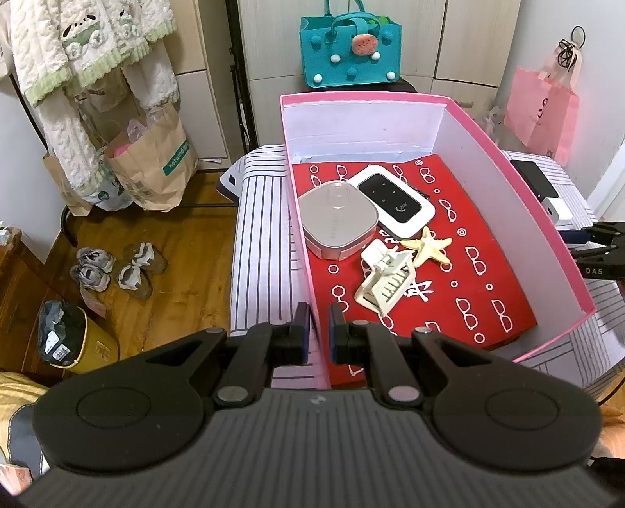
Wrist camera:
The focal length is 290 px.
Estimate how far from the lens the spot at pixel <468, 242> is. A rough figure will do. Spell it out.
Eleven inches

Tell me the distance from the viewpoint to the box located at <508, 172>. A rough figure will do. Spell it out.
Nine inches

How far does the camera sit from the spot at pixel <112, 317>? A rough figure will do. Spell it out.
Thirty-five inches

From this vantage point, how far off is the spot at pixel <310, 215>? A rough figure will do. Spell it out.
Eleven inches

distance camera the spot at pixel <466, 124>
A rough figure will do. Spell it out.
Eleven inches

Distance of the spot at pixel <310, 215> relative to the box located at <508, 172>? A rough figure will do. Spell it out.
Eight inches

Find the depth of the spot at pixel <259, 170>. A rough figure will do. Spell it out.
Fourteen inches

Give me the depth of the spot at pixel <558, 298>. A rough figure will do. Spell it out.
Seven inches

